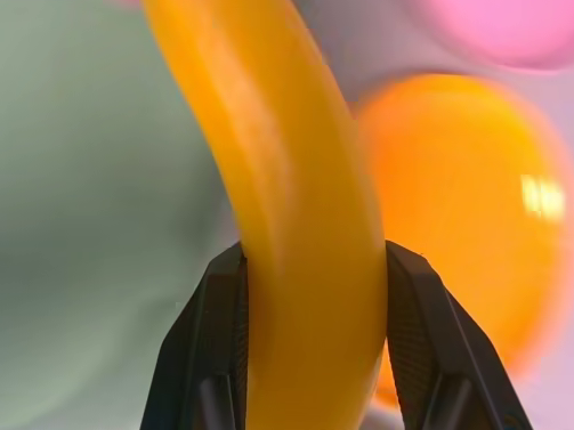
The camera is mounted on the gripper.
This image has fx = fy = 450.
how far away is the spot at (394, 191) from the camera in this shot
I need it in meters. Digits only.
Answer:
0.253
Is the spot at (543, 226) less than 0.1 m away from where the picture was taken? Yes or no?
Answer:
no
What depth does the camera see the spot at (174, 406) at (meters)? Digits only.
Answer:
0.073
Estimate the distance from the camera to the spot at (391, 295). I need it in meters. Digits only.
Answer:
0.110
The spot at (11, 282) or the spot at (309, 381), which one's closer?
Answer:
spot at (309, 381)
